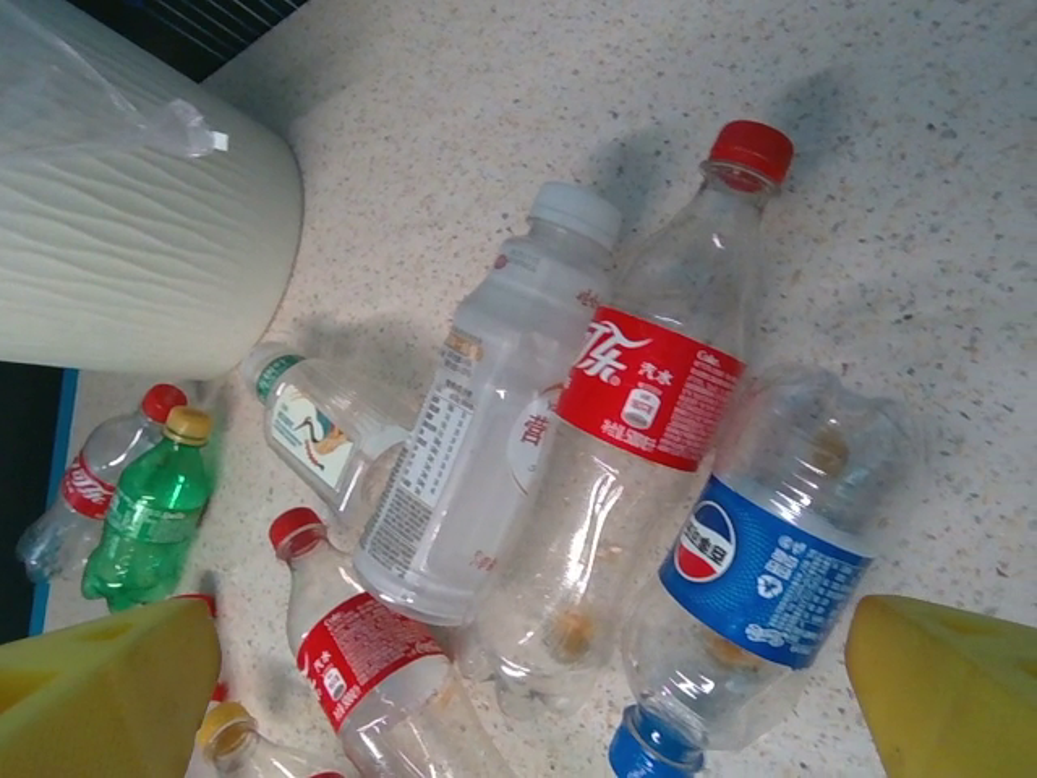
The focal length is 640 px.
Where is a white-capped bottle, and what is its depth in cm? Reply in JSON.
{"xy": [451, 501], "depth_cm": 26.7}
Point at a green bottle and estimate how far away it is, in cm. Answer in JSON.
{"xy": [135, 566], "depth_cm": 46.8}
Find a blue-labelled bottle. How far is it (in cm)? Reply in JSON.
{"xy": [768, 558], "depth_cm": 19.0}
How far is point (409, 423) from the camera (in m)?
0.33
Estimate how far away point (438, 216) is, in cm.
38.8
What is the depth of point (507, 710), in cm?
24.9
